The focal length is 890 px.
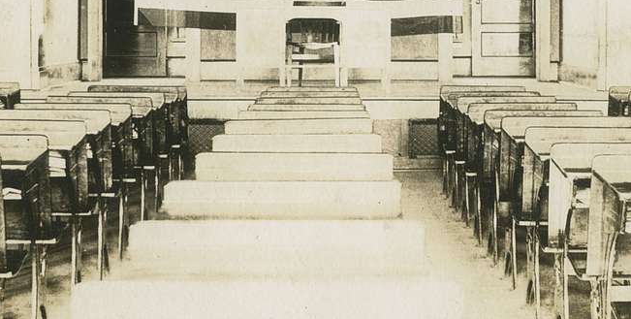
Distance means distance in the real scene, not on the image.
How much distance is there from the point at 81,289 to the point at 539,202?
8.76 feet

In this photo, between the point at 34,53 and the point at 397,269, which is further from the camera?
the point at 34,53

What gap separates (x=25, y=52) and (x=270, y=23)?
9.19ft

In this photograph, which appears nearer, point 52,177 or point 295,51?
point 52,177

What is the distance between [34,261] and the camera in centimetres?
385

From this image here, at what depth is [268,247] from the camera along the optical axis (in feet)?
7.45

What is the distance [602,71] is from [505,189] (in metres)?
5.09

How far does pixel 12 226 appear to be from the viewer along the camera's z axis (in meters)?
4.04

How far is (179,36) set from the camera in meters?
11.6

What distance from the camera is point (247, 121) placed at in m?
4.39

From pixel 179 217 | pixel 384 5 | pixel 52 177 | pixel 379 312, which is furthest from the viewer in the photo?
pixel 384 5

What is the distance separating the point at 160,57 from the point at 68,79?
1.42 meters

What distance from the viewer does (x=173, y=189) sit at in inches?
102

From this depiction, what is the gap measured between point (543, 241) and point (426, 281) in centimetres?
231

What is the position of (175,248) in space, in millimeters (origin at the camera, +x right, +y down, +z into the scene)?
(-342, 218, 2248)

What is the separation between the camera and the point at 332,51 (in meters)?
10.1

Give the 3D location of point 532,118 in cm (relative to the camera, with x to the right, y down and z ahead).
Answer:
(111, -21, 449)

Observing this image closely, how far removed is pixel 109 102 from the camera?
226 inches

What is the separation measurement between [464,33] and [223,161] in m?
8.83

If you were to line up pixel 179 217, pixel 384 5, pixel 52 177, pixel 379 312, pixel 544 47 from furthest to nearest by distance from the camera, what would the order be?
1. pixel 544 47
2. pixel 384 5
3. pixel 52 177
4. pixel 179 217
5. pixel 379 312

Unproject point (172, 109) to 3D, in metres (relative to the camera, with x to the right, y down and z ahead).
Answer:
(-1.10, -0.39, 6.92)

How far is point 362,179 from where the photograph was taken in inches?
123

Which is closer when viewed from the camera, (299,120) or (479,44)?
(299,120)
